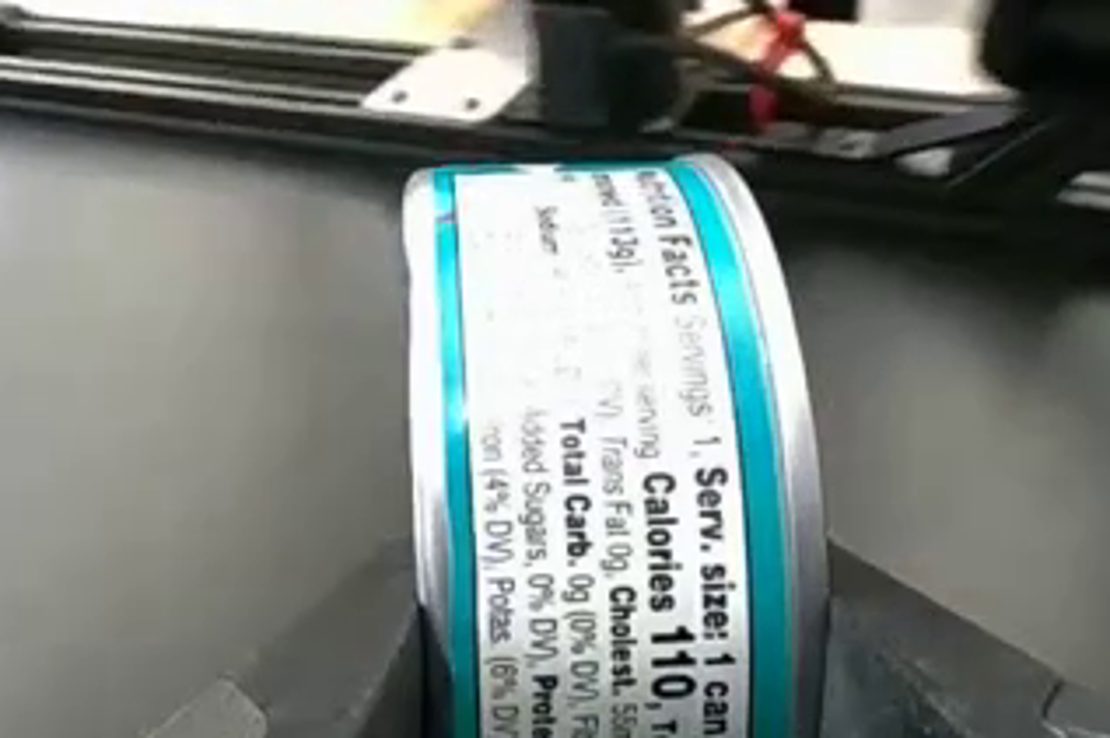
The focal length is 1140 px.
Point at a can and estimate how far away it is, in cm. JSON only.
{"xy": [611, 536], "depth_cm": 8.9}
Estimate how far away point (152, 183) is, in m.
0.440
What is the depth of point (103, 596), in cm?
26.9
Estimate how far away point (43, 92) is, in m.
0.498
